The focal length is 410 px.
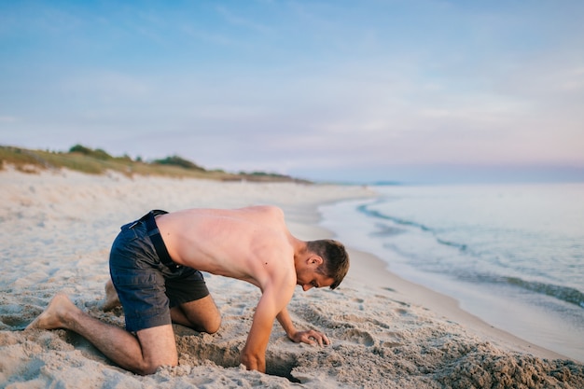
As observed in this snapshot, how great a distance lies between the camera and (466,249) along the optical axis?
8.05 m

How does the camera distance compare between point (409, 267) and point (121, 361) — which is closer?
point (121, 361)

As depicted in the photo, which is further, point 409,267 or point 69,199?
point 69,199

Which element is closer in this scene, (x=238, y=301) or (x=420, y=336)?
(x=420, y=336)

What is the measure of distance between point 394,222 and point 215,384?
11.5 metres

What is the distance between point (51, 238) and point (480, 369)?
6.10 m

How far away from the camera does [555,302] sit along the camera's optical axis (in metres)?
4.79

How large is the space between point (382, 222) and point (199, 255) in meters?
11.1

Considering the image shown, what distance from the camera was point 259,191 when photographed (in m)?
26.6

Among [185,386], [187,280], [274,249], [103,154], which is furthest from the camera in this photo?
[103,154]

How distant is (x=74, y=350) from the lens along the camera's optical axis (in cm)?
254

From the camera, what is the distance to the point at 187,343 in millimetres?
3113

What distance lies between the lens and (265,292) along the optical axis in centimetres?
243

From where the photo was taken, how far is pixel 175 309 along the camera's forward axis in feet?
10.6

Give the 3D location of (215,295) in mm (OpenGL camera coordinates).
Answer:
(-795, -1041, -4215)

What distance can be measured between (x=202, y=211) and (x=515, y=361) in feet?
7.26

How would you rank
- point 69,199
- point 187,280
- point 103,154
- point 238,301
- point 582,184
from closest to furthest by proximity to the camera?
point 187,280 → point 238,301 → point 69,199 → point 103,154 → point 582,184

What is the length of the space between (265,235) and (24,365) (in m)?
1.50

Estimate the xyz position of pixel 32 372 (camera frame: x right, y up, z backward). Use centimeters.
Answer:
(-138, -95, -217)

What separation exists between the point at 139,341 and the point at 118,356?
0.52 ft

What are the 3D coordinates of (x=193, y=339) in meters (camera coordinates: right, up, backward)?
(-0.76, -1.11, -3.14)

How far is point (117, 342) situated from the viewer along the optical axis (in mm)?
2553

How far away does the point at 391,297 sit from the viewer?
467 centimetres
